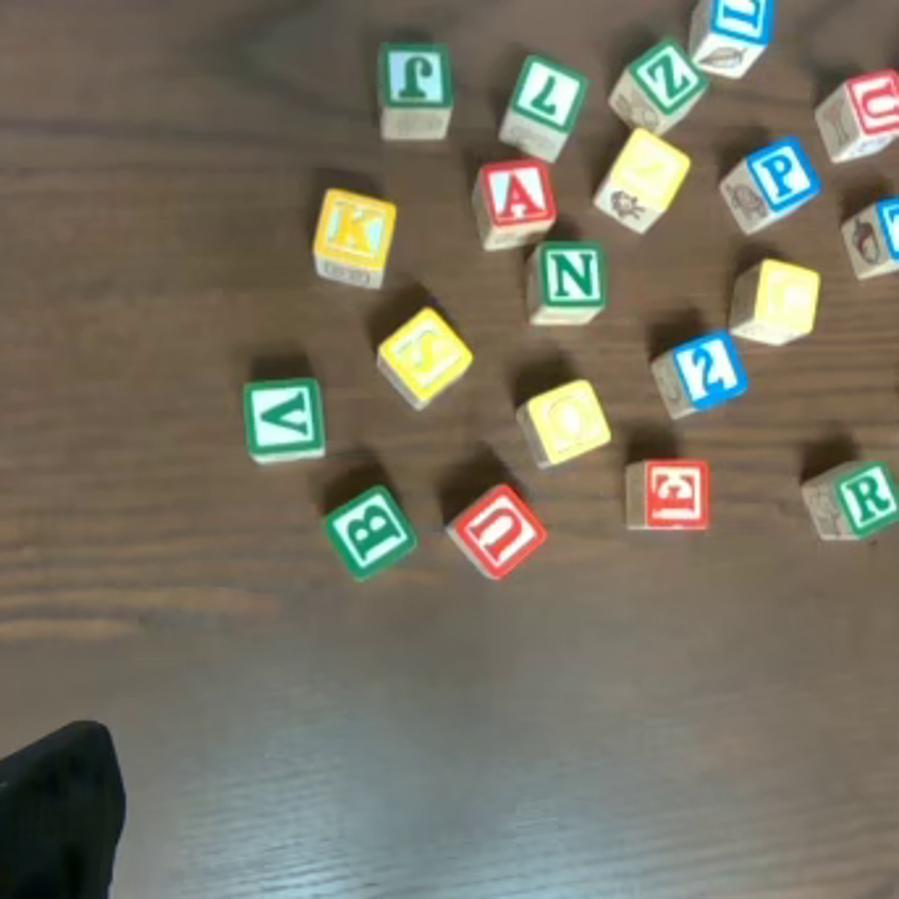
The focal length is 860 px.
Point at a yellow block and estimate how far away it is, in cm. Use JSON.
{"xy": [355, 218], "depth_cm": 36.0}
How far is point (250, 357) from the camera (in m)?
0.377
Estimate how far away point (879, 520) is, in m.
0.397
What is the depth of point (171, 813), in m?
0.356
